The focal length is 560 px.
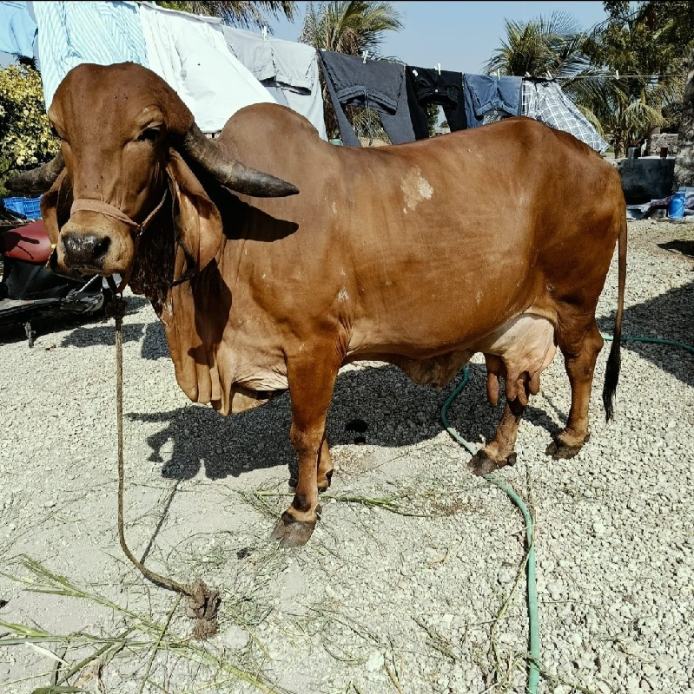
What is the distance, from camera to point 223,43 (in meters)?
6.93

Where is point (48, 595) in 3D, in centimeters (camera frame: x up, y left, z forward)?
(-122, 146, 273)

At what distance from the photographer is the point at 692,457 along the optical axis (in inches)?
147

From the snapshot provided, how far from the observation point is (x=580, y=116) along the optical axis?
985 centimetres

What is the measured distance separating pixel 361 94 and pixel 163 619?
714cm

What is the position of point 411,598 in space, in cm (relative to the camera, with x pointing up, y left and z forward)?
(-121, -31, 269)

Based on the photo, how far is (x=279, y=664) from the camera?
92.8 inches

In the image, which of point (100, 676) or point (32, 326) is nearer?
point (100, 676)

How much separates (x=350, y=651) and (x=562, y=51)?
1744 centimetres

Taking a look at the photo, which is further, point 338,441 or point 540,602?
point 338,441

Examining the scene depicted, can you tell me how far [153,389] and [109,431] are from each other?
0.85 metres

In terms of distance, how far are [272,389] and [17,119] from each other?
7.88 metres

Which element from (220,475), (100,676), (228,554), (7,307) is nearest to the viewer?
(100,676)

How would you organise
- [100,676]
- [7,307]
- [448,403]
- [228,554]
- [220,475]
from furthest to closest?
1. [7,307]
2. [448,403]
3. [220,475]
4. [228,554]
5. [100,676]

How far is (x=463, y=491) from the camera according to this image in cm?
352

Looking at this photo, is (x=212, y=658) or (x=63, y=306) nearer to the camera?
(x=212, y=658)

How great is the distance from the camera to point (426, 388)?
16.3 ft

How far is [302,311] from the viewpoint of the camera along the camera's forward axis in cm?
267

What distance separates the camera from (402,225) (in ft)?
9.26

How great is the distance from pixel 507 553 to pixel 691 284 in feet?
19.9

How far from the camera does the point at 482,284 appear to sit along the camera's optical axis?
302cm

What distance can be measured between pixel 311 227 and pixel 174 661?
2003 millimetres

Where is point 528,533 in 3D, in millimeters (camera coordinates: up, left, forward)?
(-1020, -993, 3055)
